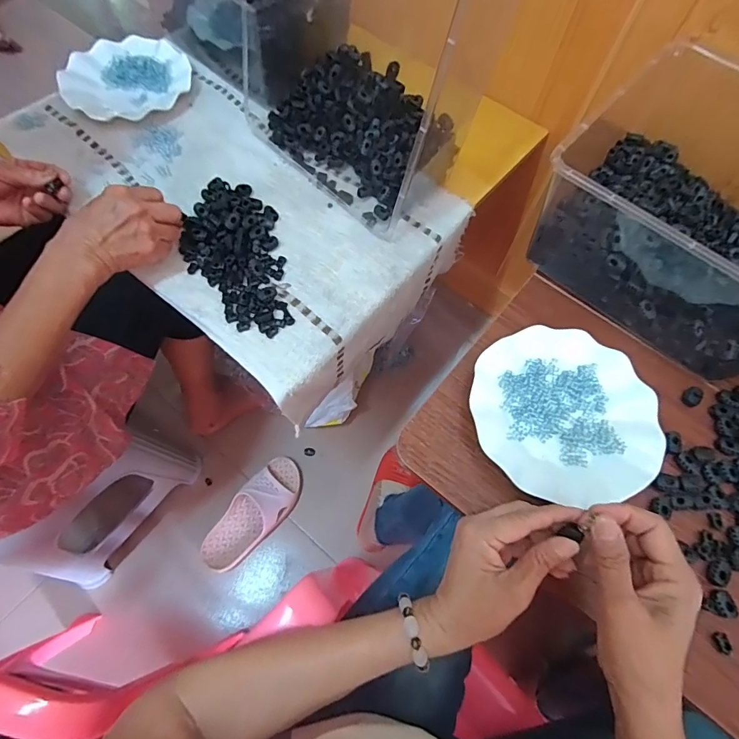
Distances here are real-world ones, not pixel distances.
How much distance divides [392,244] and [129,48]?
0.504 meters

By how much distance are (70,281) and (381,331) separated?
1.180 feet

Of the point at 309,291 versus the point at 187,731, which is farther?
the point at 309,291

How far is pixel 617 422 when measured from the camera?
1.424 ft

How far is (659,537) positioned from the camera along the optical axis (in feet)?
0.992

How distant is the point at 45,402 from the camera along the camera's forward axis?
499mm

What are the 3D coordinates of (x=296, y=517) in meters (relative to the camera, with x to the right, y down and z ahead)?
(-0.150, 0.304, 0.885)

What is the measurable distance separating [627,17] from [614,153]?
0.506 ft

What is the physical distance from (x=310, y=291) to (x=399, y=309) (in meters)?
0.139

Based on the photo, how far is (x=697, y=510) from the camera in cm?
40.8

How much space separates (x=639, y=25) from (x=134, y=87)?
2.213 ft

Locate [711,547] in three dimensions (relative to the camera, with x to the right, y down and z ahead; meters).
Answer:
(0.311, 0.162, 0.394)

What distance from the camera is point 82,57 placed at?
628 mm

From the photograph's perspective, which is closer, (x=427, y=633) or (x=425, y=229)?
(x=427, y=633)

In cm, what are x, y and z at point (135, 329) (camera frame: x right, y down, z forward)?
(-33.0, -5.6, 61.0)

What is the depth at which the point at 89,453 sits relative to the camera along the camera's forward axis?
53.1 centimetres

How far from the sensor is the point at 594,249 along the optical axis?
0.445 meters

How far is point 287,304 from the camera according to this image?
51.1cm

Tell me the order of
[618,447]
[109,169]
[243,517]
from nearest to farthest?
[618,447] < [109,169] < [243,517]

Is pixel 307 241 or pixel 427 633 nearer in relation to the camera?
pixel 427 633

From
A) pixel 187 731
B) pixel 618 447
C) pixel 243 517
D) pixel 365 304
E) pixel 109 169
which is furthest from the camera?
pixel 243 517

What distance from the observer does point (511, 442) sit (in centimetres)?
42.4

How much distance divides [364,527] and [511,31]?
2.754 feet
